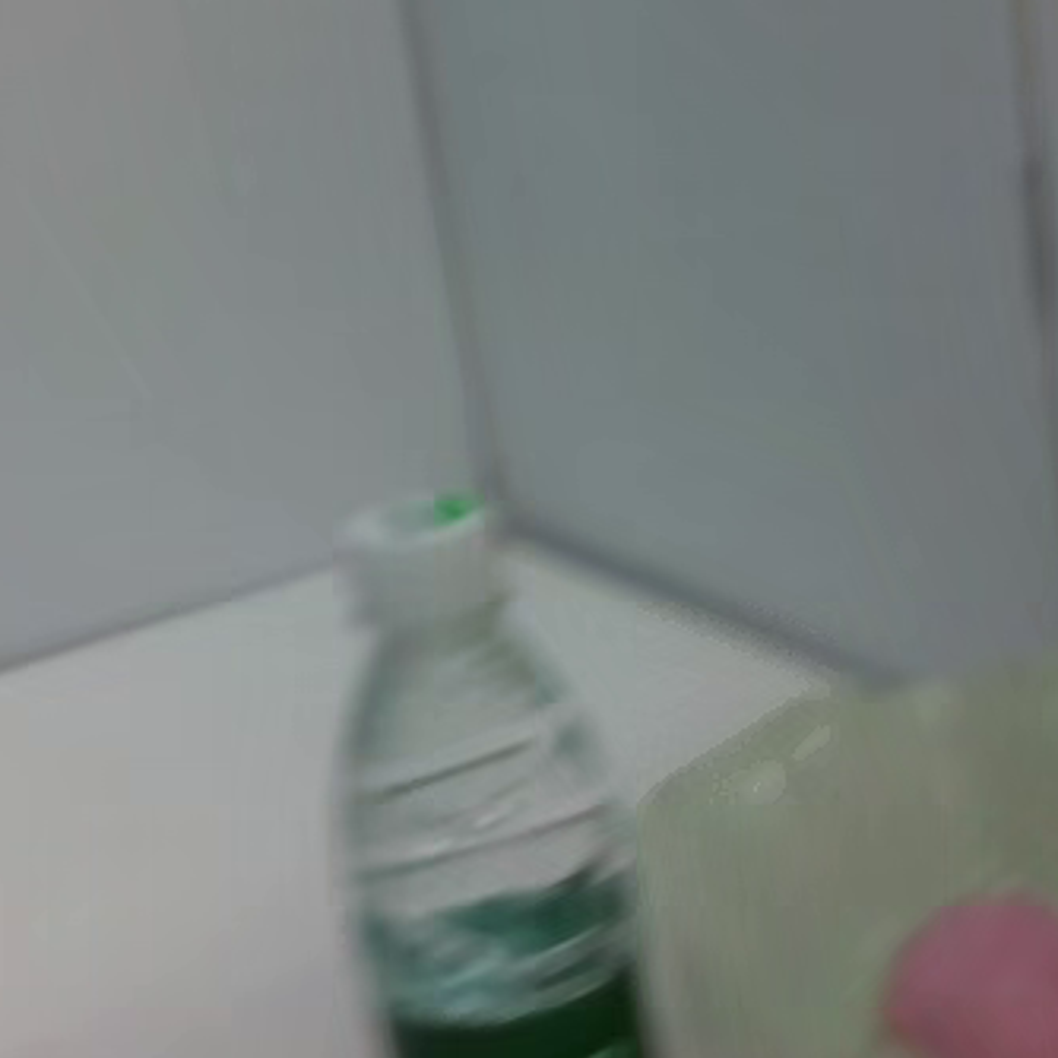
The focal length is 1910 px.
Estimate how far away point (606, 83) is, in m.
0.746
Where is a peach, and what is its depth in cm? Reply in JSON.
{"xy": [1021, 1002], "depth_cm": 40.2}
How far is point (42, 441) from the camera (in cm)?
84.4
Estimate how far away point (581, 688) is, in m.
0.733
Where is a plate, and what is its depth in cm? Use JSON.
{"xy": [847, 828], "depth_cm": 53.5}
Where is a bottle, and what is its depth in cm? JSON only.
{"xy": [467, 828], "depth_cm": 37.3}
